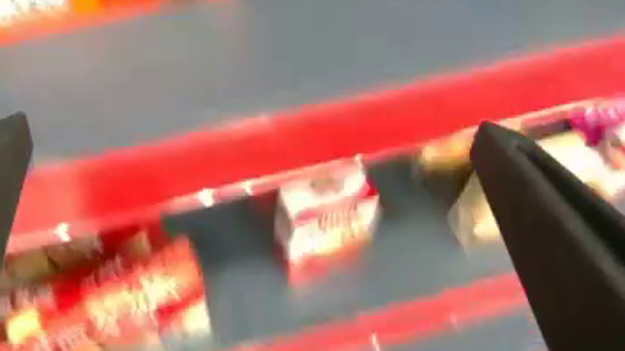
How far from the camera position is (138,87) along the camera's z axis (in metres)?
0.321

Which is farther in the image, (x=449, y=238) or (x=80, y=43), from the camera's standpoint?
(x=449, y=238)

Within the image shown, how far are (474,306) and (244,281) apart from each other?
0.913 feet

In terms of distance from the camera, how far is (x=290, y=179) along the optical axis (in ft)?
1.130

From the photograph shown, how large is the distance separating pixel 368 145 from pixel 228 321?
1.236 ft

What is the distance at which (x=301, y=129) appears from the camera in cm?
32.9

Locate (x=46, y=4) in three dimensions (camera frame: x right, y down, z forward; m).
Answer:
(-0.159, -0.103, 0.326)

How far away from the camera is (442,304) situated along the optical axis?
0.721 metres

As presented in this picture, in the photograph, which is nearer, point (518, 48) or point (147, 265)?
point (518, 48)

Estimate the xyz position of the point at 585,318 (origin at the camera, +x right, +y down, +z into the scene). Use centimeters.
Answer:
(4.0, 2.1, 9.6)

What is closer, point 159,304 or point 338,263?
point 159,304

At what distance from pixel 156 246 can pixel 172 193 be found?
35.6 cm

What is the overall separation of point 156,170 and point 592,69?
0.878ft

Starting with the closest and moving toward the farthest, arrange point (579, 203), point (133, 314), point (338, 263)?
point (579, 203), point (133, 314), point (338, 263)

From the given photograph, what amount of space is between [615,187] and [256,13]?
520mm

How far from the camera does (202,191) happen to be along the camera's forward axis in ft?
1.067

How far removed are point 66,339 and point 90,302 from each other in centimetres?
4.5

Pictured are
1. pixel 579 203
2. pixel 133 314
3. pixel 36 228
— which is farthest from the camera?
pixel 133 314

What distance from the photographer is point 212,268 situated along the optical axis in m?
0.681

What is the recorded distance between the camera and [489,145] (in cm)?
12.6

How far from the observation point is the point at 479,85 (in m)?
0.356

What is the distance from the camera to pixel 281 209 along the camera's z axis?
618 mm

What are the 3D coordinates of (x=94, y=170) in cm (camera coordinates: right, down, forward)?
(-11.5, -0.3, 29.3)
